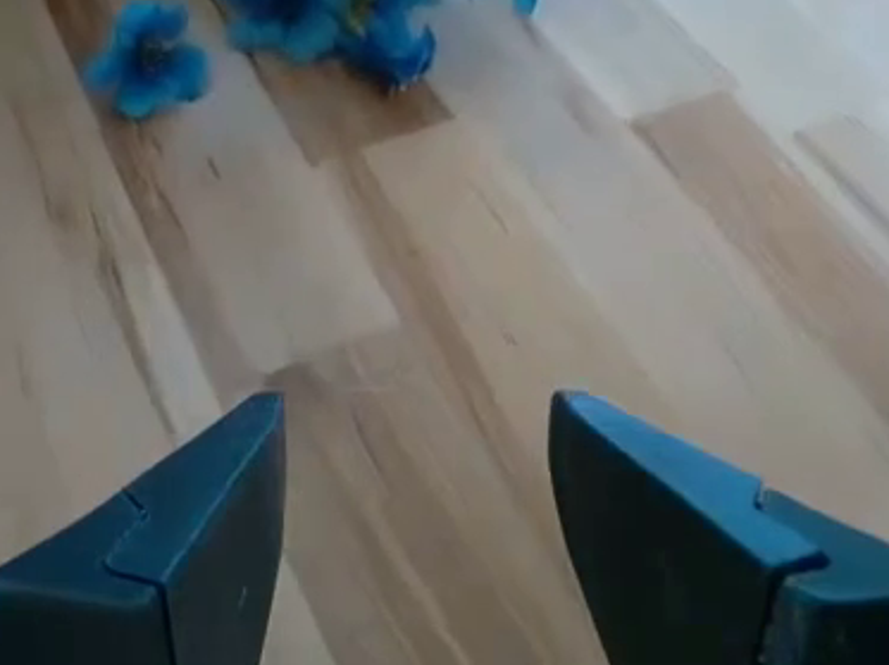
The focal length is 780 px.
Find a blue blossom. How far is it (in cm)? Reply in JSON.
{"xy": [146, 67], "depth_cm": 20.7}
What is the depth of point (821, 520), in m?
0.07
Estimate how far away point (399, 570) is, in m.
0.14
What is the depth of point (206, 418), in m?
0.16
